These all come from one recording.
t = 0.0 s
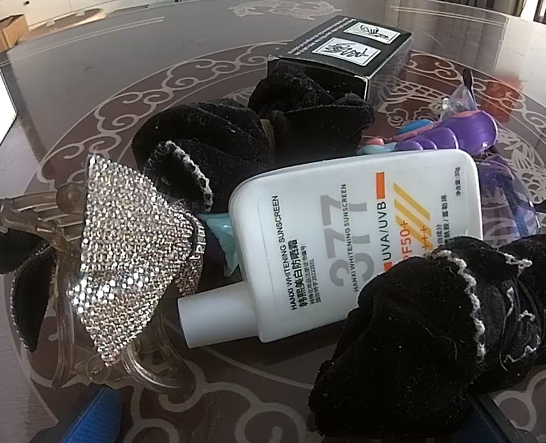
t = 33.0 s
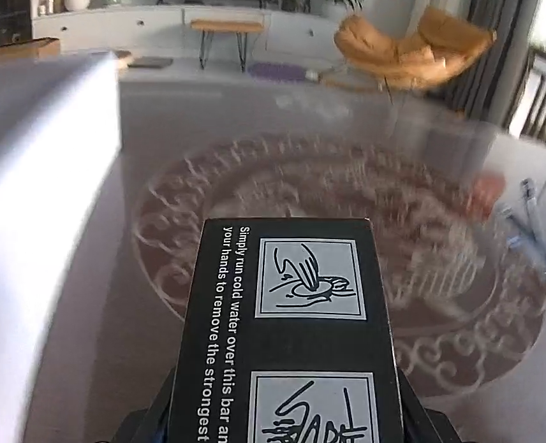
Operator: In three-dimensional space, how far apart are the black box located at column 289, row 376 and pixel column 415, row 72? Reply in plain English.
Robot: Roughly 209.0 centimeters in a straight line.
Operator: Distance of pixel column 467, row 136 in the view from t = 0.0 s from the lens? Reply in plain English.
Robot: Estimated at 16.0 centimeters.
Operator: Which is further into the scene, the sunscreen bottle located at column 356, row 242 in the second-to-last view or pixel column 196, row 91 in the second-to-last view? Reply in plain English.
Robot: Pixel column 196, row 91 in the second-to-last view is the more distant one.
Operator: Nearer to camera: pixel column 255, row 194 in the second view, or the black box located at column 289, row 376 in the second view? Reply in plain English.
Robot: The black box located at column 289, row 376 in the second view sits closer.
